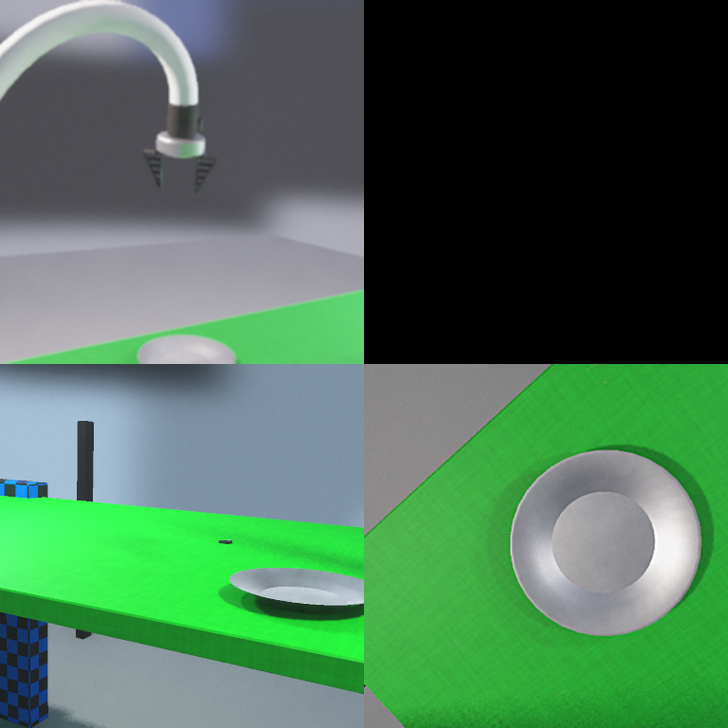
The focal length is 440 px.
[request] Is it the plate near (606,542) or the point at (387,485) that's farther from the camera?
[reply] The point at (387,485)
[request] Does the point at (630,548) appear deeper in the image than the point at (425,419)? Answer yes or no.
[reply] No
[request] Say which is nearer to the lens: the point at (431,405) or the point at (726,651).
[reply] The point at (726,651)
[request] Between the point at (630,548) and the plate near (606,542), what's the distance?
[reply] 2.4 cm
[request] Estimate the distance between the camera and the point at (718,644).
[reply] 43.9 cm
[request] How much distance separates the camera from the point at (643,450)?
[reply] 40.9 cm
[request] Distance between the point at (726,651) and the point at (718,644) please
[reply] 1.1 cm
